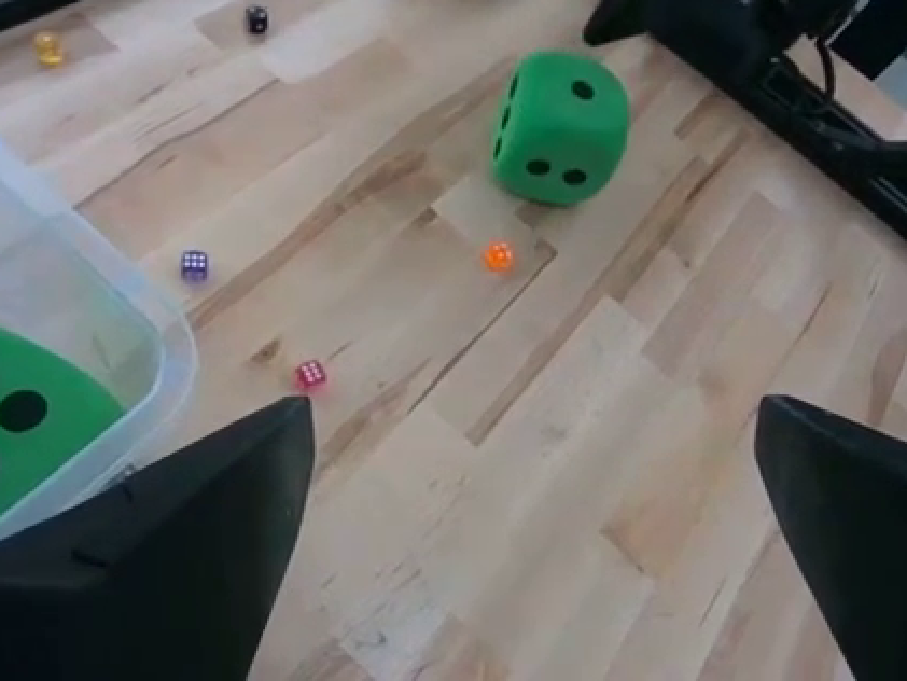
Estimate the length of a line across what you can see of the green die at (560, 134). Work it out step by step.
Actual span ≈ 10.2 cm
Edge pixels: (552, 204), (571, 54)
Apparent span = √((571 - 552)² + (204 - 54)²) = 151 px
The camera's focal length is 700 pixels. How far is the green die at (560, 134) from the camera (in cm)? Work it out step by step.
Distance from the camera = focal length × actual span / apparent span = 700 × 10.2 / 151 = 47.3 cm
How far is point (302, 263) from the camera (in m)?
0.435
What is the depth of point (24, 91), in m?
0.429
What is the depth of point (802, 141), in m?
0.639
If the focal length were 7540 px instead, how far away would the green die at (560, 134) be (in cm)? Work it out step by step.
Distance from the camera = focal length × actual span / apparent span = 7540 × 10.2 / 151 = 509.3 cm
